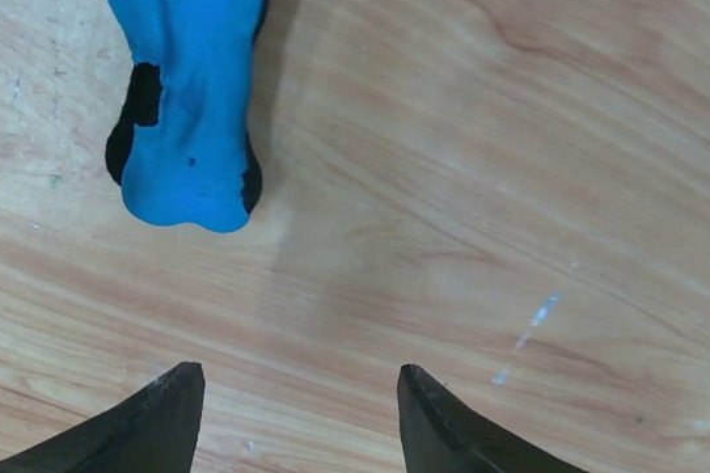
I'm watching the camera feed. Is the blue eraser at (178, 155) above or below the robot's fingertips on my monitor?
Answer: Above.
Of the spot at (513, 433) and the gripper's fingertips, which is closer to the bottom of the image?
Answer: The spot at (513, 433).
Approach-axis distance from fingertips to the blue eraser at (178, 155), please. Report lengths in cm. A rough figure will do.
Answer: 5cm.
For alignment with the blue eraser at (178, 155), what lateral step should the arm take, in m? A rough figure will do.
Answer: 0.03m left.
